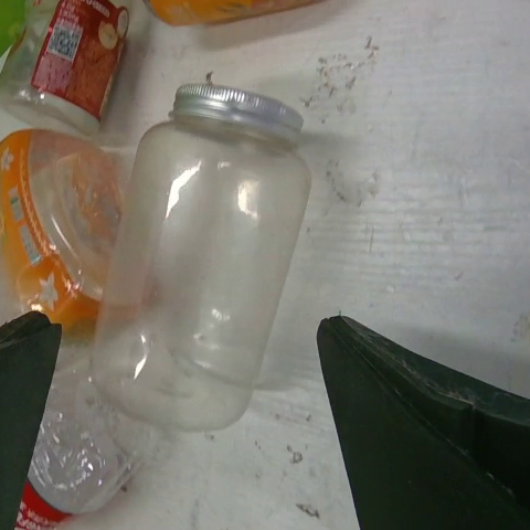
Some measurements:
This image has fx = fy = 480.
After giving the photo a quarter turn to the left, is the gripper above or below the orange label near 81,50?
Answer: above
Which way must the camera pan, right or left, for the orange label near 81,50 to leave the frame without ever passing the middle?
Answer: right
